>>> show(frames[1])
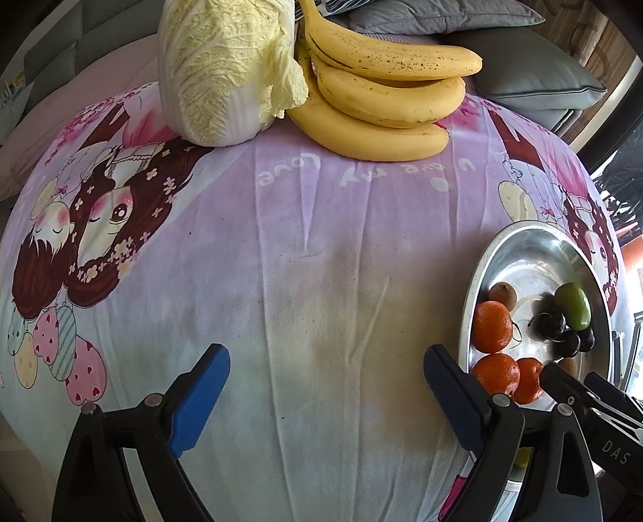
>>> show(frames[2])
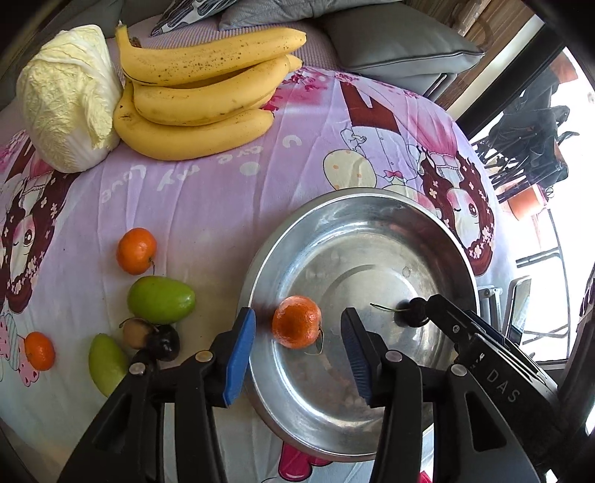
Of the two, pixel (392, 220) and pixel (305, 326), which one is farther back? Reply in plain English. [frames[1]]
Of the two, pixel (392, 220) and pixel (305, 326), the farther is pixel (392, 220).

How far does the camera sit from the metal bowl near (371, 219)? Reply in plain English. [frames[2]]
Seen from the camera, the metal bowl near (371, 219) lies at a depth of 197mm.

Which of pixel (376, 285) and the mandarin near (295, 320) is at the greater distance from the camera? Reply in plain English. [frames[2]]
Between pixel (376, 285) and the mandarin near (295, 320), the one lying at greater depth is pixel (376, 285).

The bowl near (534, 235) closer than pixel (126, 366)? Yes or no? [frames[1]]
no

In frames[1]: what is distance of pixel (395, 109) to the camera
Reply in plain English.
The distance between the lens and pixel (395, 109) is 173mm.

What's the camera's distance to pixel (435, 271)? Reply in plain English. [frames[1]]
Pixel (435, 271) appears at a camera distance of 174mm.

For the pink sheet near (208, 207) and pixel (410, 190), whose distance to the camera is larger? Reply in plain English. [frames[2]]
Between the pink sheet near (208, 207) and pixel (410, 190), the greater distance from the camera belongs to pixel (410, 190).

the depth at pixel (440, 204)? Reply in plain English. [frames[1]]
Looking through the camera, pixel (440, 204) is about 195mm away.

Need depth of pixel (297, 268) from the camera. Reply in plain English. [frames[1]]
The camera is separated from pixel (297, 268) by 172mm.

